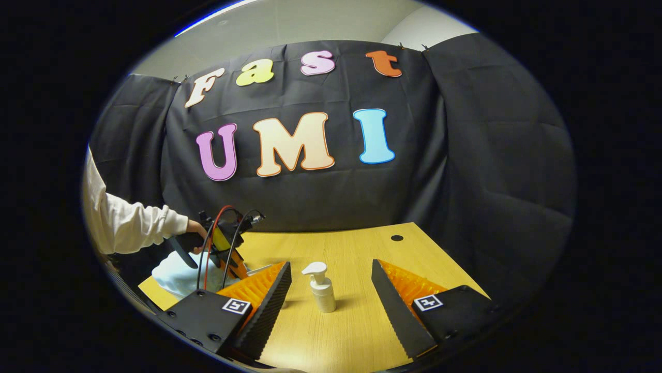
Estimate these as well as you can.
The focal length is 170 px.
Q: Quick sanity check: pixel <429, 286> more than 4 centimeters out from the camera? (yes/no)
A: yes
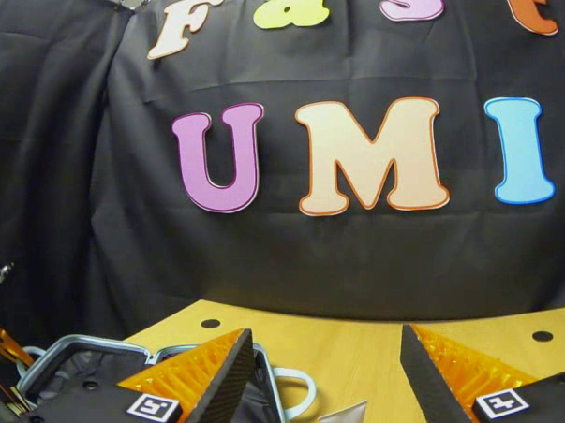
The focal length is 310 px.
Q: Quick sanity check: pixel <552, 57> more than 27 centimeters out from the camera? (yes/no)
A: yes
